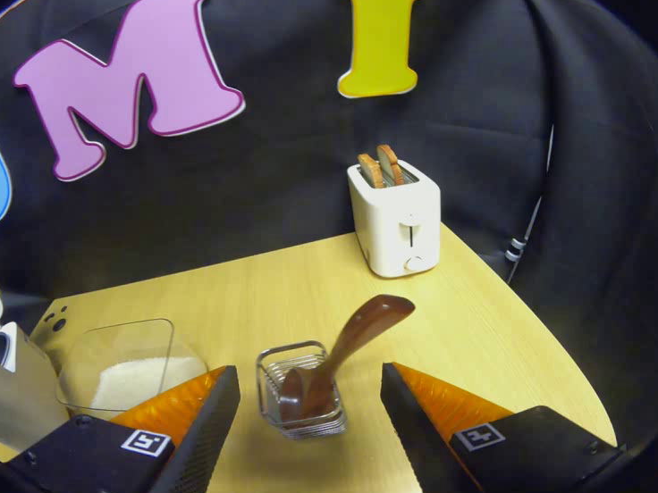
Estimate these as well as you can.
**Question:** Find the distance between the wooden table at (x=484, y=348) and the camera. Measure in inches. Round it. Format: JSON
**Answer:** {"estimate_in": 13}

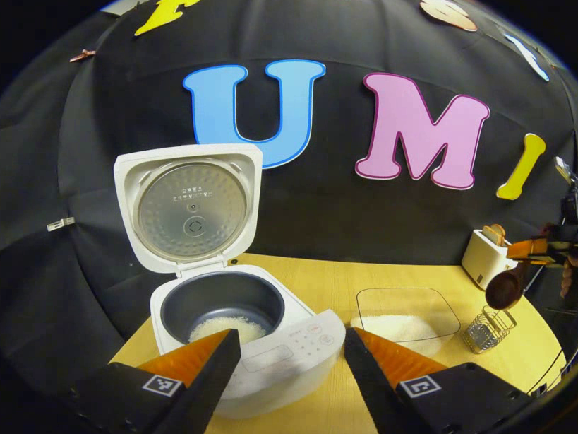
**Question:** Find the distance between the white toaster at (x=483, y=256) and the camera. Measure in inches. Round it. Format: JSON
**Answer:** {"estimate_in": 20}

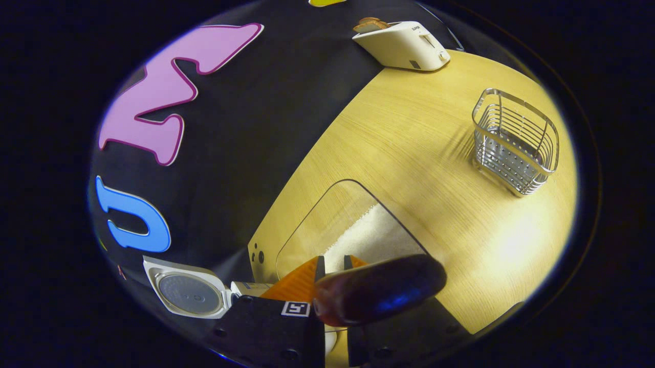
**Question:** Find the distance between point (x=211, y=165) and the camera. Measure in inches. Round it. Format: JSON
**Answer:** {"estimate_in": 12}

